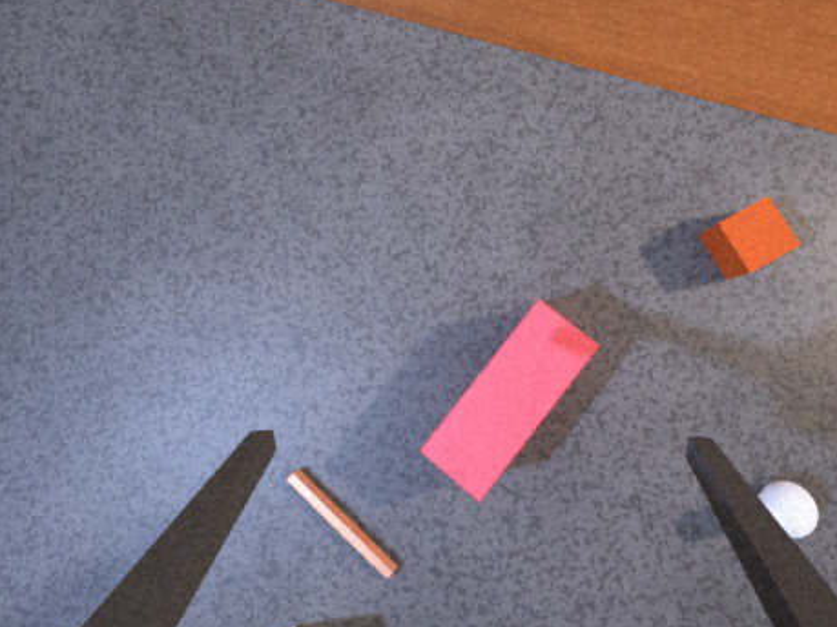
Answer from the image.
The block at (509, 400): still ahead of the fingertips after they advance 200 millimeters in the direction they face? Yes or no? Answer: No
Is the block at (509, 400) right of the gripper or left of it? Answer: right
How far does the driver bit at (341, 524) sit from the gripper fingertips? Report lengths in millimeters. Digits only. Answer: 174
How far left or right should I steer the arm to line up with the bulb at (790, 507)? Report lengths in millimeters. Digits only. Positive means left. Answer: -142
